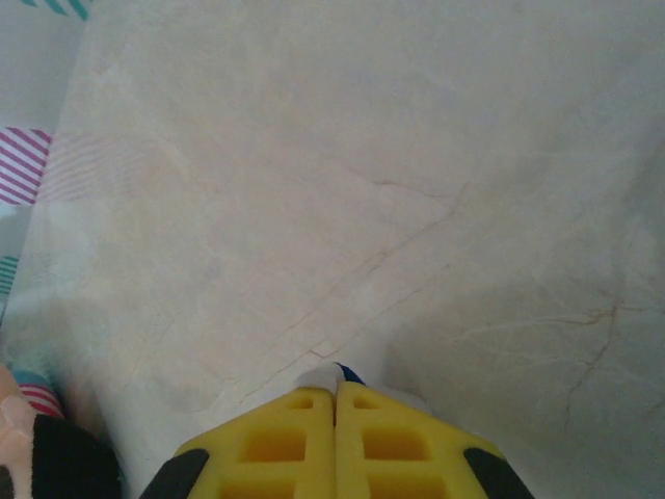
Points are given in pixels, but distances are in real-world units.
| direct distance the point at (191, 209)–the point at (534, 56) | 124 millimeters |
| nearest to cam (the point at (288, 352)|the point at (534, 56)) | the point at (534, 56) |
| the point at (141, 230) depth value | 188 millimeters |
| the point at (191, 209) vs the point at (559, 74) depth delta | 86 millimeters |
